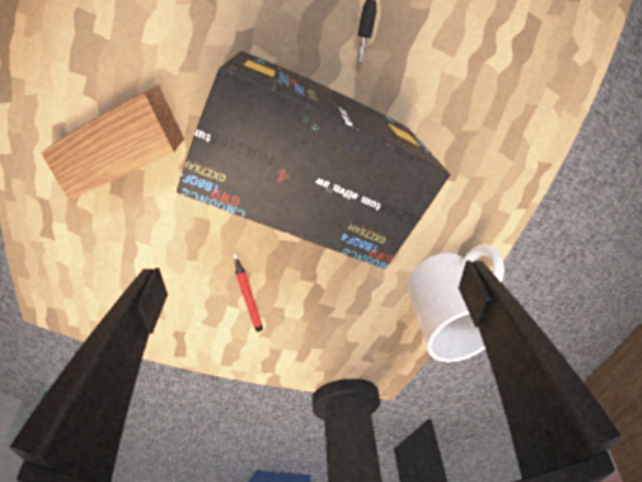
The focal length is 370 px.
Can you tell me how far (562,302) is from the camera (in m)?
1.533

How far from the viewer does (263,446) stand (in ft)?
6.881

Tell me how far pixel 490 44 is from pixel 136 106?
0.836 feet

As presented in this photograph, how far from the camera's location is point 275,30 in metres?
0.219

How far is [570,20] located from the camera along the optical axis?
215mm

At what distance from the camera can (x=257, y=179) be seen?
18.8 cm

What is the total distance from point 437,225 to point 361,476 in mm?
268

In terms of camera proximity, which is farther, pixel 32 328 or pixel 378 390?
pixel 32 328

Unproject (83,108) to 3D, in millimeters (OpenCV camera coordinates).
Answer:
(-182, -102, 232)

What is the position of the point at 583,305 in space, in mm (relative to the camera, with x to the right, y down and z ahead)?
(1365, 341, 1574)

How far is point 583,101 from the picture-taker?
0.256 metres

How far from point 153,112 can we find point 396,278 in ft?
0.842

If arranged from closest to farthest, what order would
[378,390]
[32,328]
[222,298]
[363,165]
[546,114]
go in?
[363,165], [546,114], [222,298], [378,390], [32,328]

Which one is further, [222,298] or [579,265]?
[579,265]

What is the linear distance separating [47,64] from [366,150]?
0.249 meters

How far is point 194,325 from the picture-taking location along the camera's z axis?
37.0 centimetres

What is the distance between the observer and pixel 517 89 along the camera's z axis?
0.251 meters
